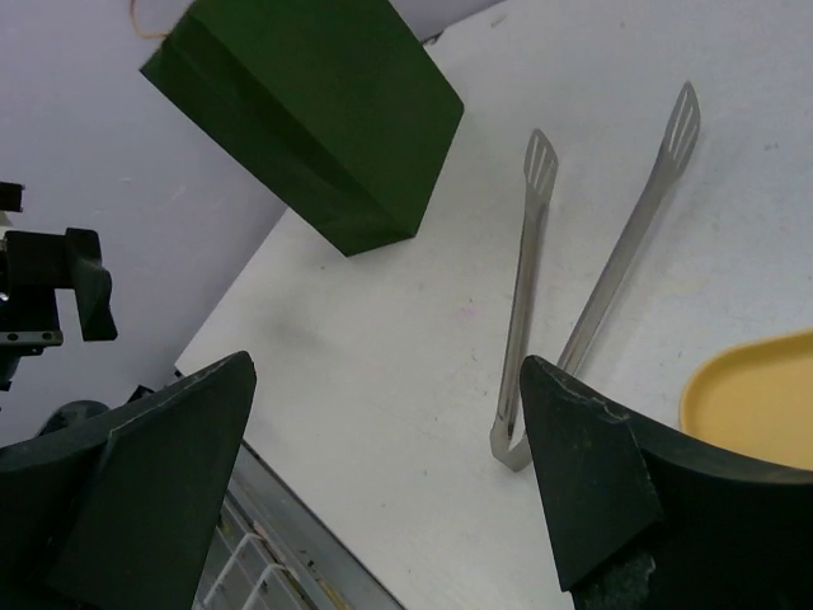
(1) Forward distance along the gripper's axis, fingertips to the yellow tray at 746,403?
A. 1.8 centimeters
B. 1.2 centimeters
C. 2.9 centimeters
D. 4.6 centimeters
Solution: C.
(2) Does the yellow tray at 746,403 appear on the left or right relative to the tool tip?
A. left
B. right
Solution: B.
